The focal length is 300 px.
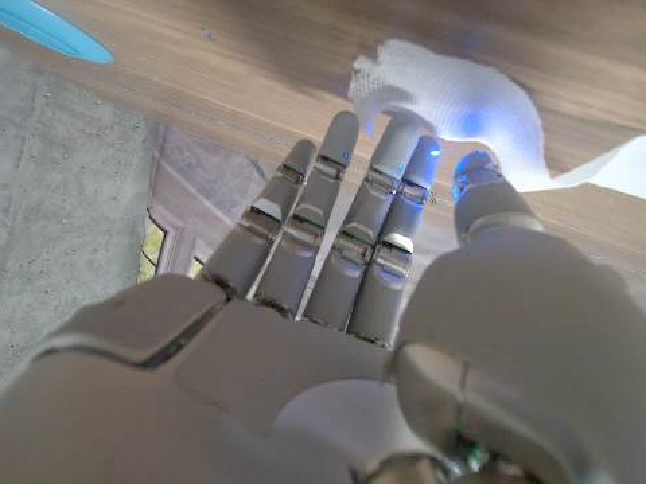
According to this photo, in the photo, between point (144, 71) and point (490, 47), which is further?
point (144, 71)

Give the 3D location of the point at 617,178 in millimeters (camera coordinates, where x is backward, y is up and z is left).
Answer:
(-124, 25, -126)

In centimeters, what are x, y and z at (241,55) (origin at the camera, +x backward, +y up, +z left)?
(-15.9, 8.8, 4.1)

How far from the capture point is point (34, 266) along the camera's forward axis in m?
0.613

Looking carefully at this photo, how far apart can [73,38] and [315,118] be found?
18.8 cm

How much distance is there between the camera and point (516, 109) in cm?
10.4

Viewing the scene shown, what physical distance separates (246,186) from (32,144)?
0.361 meters

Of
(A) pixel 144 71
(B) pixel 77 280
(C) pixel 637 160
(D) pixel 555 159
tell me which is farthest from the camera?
(B) pixel 77 280

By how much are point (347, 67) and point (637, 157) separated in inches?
4.45

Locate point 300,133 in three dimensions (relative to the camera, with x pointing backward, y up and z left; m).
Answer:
(-0.268, 0.088, 0.019)

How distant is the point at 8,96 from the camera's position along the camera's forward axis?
1.638ft

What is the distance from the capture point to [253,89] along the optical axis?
0.664 ft

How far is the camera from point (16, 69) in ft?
1.639

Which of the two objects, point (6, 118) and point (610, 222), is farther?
point (6, 118)

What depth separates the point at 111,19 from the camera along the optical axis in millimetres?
181

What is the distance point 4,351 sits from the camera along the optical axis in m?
0.609

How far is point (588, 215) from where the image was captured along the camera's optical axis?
18.7 cm

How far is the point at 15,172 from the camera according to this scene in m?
0.537

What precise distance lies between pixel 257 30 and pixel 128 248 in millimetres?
861

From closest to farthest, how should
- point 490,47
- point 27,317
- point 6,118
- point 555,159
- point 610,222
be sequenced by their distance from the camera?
point 490,47 → point 555,159 → point 610,222 → point 6,118 → point 27,317

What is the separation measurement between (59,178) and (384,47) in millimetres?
732

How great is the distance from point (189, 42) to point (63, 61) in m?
0.330

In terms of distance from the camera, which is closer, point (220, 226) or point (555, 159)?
point (555, 159)
